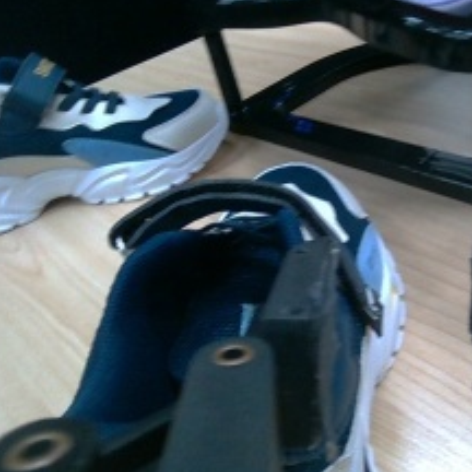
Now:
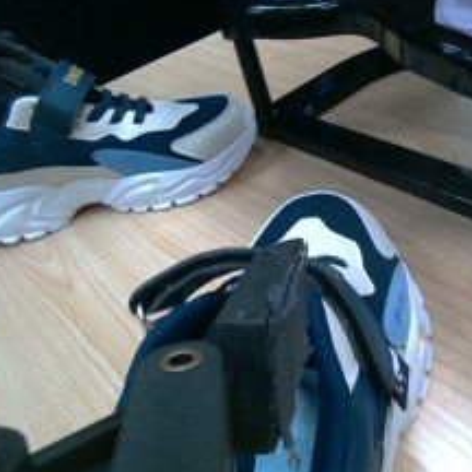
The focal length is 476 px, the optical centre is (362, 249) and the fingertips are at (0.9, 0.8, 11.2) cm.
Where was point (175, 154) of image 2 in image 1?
[148, 143]
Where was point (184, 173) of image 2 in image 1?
[157, 163]
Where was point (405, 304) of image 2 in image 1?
[377, 257]
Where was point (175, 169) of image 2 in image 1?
[148, 158]
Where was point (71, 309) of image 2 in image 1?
[41, 294]
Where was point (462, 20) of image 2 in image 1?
out of view
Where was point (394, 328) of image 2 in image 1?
[367, 271]
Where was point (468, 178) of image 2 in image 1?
[433, 157]
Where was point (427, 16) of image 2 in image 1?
out of view
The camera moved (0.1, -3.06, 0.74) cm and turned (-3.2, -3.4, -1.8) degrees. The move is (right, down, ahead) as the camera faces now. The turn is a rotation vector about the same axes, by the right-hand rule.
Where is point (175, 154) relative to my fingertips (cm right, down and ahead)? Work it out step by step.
Match in image 1: (148, 143)
Lens distortion: small
Without the rotation = (148, 143) rotated by (3.2, 3.4, 1.8) degrees = (182, 111)
Disparity in y = 111 - 154 = -43 px
Pixels from centre = 111 - 249 = -138 px
Depth = (focal length * move down - pixels from centre * move ahead) / disparity = (476 * (-3.06) - (-138) * 0.74) / (-43) = (-1456.56 - (-102.12)) / (-43) = -1354.44 / (-43) = 31.5 cm
Right of the camera = (x - centre x) * depth / focal length = (175 - 362) * 31.5 / 476 = -12.4 cm
Down from the camera = (y - centre y) * depth / focal length = (154 - 249) * 31.5 / 476 = -6.3 cm
Offset = (right, down, depth) - fingertips = (-12.4, -6.3, 31.5) - (0.9, 0.8, 11.2) = (-13.3, -7.1, 20.3) cm
Would the fingertips close on that exact spot? no
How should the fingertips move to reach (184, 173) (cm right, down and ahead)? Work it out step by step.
Match in image 1: (157, 163)
Lens distortion: small
Without the rotation = (157, 163) rotated by (3.2, 3.4, 1.8) degrees = (191, 132)
Disparity in y = 132 - 173 = -41 px
Pixels from centre = 132 - 249 = -117 px
Depth = (focal length * move down - pixels from centre * move ahead) / disparity = (476 * (-3.06) - (-117) * 0.74) / (-41) = (-1456.56 - (-86.58)) / (-41) = -1369.98 / (-41) = 33.4 cm
Right of the camera = (x - centre x) * depth / focal length = (184 - 362) * 33.4 / 476 = -12.5 cm
Down from the camera = (y - centre y) * depth / focal length = (173 - 249) * 33.4 / 476 = -5.3 cm
Offset = (right, down, depth) - fingertips = (-12.5, -5.3, 33.4) - (0.9, 0.8, 11.2) = (-13.4, -6.1, 22.2) cm
Would the fingertips close on that exact spot? no
